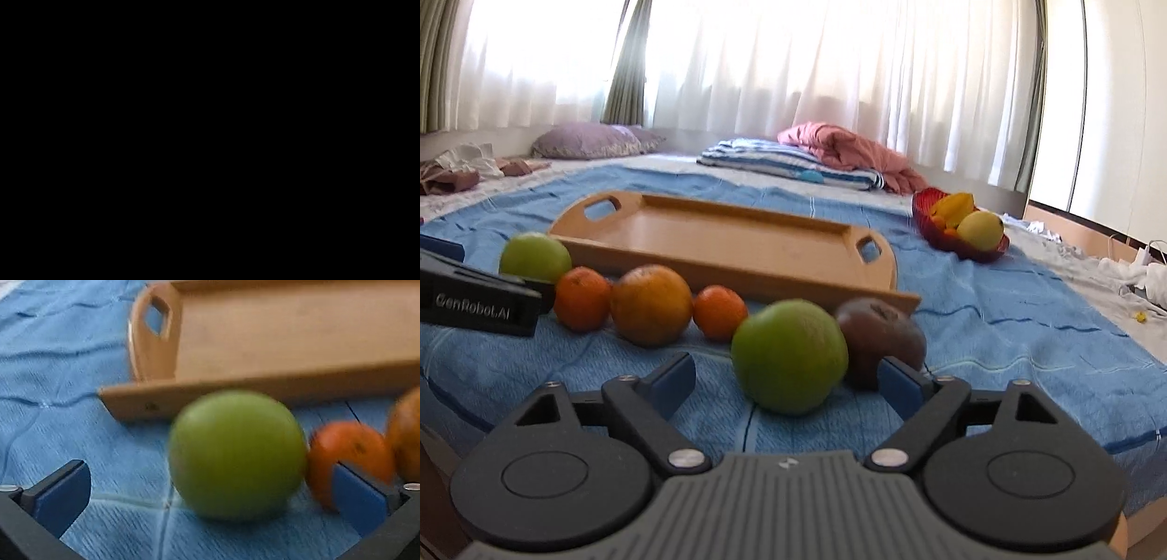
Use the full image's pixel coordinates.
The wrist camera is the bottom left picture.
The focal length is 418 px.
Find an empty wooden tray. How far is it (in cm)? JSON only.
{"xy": [327, 330], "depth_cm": 35.0}
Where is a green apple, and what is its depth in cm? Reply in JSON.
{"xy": [236, 456], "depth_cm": 16.1}
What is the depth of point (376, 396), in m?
0.258
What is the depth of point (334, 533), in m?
0.164
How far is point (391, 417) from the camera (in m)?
0.190
